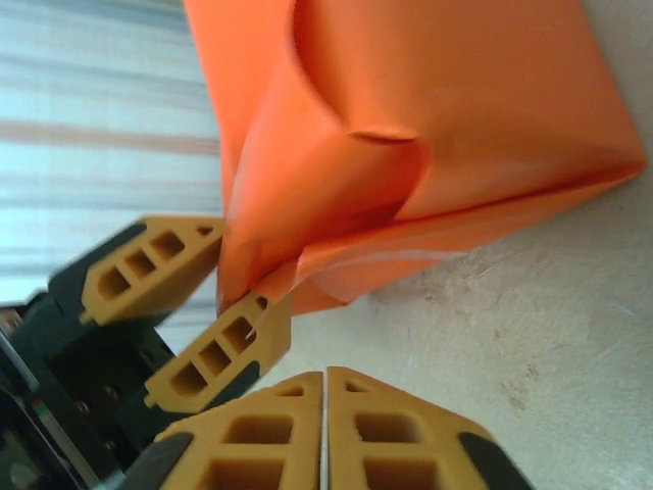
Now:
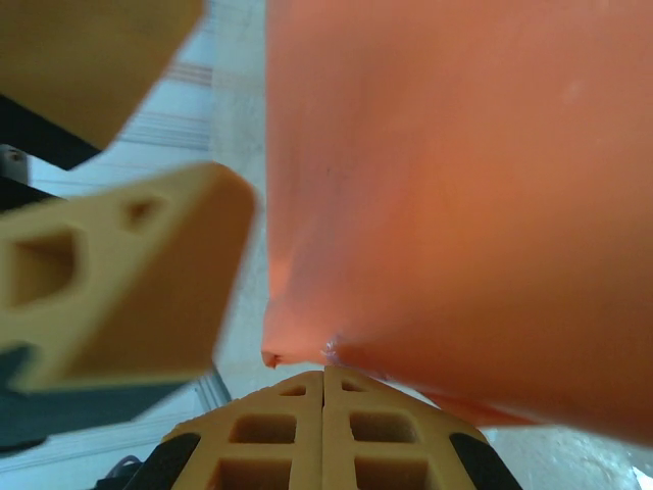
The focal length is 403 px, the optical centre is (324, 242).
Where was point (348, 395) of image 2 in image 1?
on the gripper
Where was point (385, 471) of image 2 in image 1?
on the gripper
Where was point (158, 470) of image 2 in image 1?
on the gripper
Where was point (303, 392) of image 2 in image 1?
on the gripper
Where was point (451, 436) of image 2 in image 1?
on the gripper
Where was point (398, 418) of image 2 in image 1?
on the gripper
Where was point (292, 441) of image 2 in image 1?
on the gripper
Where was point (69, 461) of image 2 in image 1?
out of view
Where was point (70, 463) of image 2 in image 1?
out of view
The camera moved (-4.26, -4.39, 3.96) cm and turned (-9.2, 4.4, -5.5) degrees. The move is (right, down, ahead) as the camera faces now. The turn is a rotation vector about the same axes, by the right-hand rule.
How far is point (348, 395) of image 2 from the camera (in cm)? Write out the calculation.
In image 1: it moves with the camera, so can't triangulate
Estimated depth: about 7.7 cm
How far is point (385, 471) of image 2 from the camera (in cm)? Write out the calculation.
In image 1: it moves with the camera, so can't triangulate
Estimated depth: about 6.0 cm
